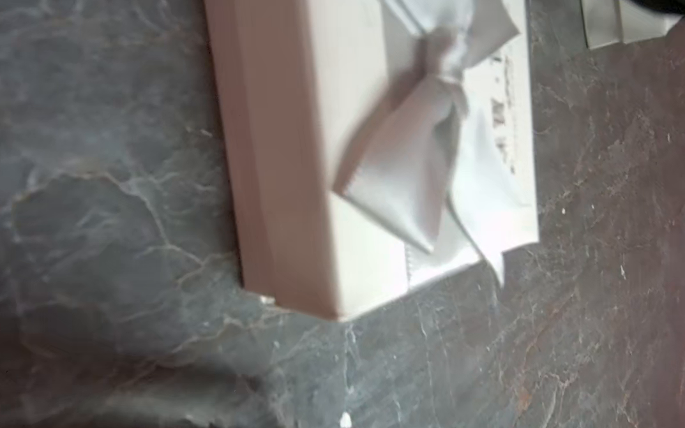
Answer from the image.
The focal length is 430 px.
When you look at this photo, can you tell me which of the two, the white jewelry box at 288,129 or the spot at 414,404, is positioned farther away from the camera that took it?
Looks like the spot at 414,404.

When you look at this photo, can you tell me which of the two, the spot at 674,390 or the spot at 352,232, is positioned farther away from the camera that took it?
Looks like the spot at 674,390.

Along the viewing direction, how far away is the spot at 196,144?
I'd estimate 3.6in.

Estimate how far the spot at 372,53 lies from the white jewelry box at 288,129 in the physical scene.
Roughly 0.8in in a straight line.

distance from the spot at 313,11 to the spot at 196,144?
Around 1.4in.

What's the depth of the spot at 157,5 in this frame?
3.4in from the camera.

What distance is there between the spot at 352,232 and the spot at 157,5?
About 2.3in.

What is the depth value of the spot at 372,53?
The spot at 372,53 sits about 3.2in away.

